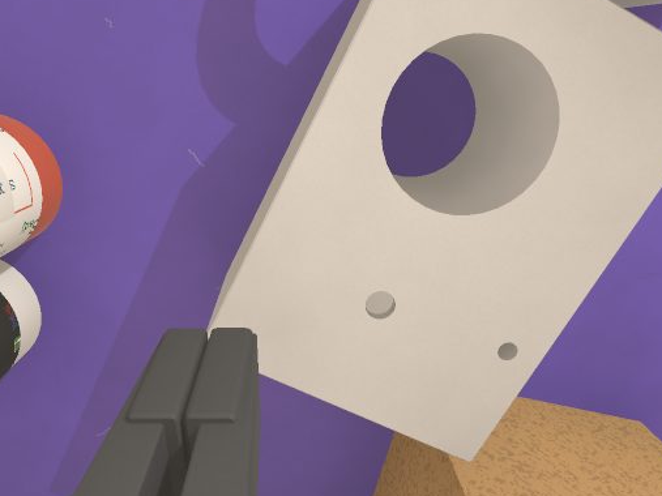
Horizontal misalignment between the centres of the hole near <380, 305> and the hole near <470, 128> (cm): 5 cm
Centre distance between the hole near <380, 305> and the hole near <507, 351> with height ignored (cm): 4 cm
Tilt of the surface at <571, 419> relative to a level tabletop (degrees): 90 degrees
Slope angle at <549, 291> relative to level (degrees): 0 degrees
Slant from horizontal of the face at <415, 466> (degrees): 90 degrees
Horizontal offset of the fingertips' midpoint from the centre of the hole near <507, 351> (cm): 7 cm
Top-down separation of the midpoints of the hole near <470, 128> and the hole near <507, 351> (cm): 6 cm
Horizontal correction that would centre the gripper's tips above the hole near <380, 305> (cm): 4 cm
